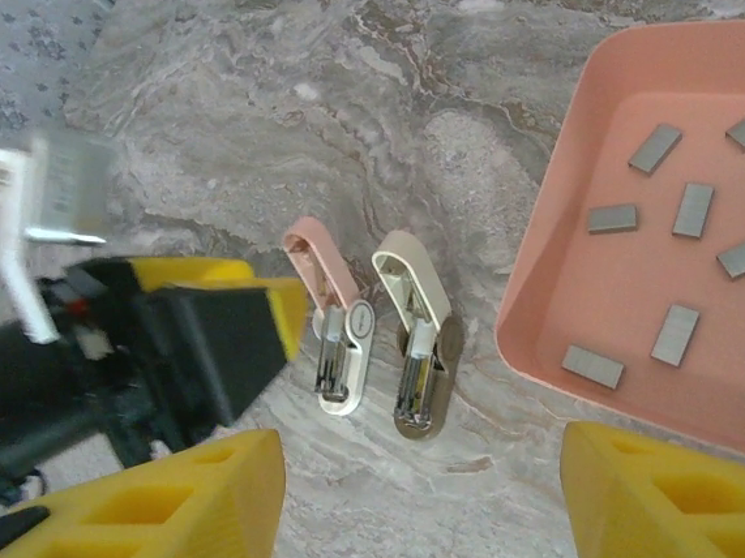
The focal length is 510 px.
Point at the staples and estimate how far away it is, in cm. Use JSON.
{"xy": [693, 210], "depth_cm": 24.0}
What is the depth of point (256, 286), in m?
0.213
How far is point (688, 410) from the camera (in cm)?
21.6
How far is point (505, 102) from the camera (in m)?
0.326
